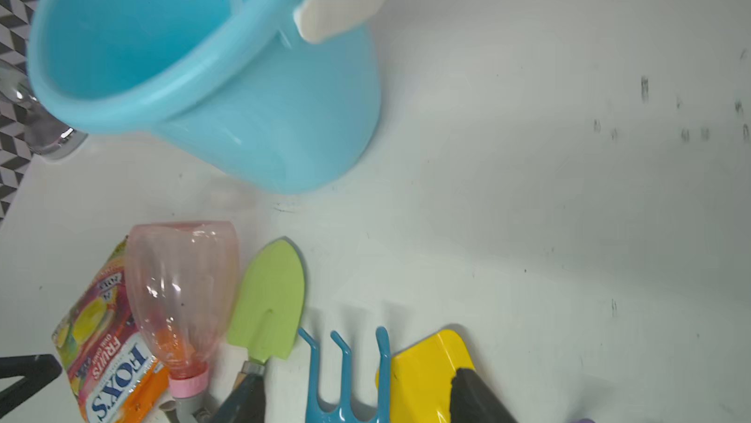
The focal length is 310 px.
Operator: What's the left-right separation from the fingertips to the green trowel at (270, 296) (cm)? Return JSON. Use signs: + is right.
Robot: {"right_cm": -5.8}
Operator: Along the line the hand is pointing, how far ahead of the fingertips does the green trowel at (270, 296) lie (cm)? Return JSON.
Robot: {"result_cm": 15.1}
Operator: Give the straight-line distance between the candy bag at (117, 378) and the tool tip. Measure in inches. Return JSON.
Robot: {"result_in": 12.1}
